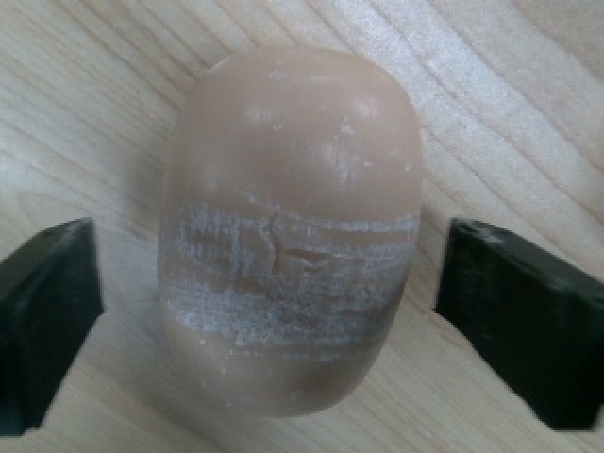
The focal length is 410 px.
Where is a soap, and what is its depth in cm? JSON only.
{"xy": [289, 225], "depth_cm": 7.2}
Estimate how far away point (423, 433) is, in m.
0.13
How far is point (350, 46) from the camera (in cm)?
9.2
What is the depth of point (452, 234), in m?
0.09
